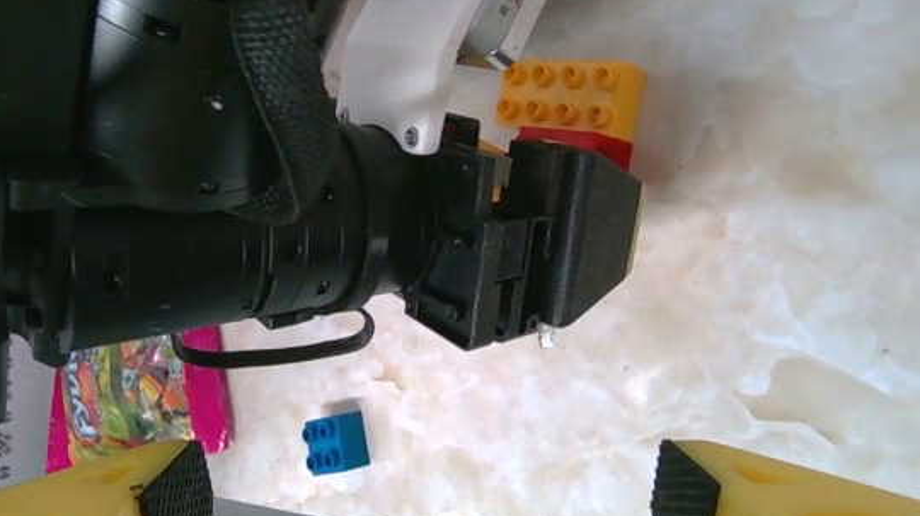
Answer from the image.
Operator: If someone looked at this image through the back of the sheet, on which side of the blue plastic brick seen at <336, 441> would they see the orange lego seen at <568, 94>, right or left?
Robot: left
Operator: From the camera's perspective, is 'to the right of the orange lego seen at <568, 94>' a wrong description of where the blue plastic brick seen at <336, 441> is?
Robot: yes
